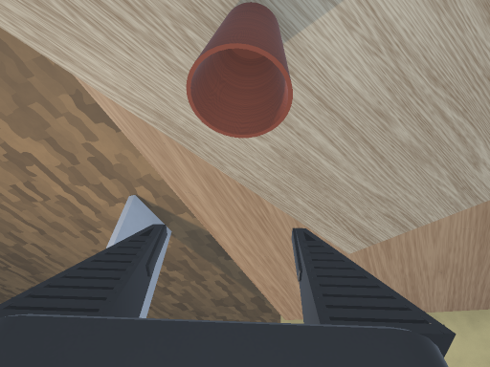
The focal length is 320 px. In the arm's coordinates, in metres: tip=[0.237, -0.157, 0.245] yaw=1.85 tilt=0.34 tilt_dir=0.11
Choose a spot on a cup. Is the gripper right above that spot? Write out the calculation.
Cup: pixel (242, 75)
Going straight down, the gripper lands at: (258, 35)
Gap right in the picture: about -0.012 m
Gap up in the picture: about -0.025 m
Picture right, in the arm's axes = (cos(yaw), sin(yaw)) = (cos(1.85), sin(1.85)) = (-0.276, 0.961)
Picture up, in the arm's axes = (-sin(yaw), cos(yaw)) = (-0.961, -0.276)
Move = gap right * picture right + gap up * picture up = -0.012 * (-0.276, 0.961) + (-0.025) * (-0.961, -0.276) = (0.027, -0.005) m
Goal = tip + move = (0.237, -0.157) + (0.027, -0.005) = (0.264, -0.162) m
Distance to move = sqrt(0.027^2 + (-0.005)^2) = 0.027 m
Lined up (within 0.02 m)? 0.027 >= 0.02, so no
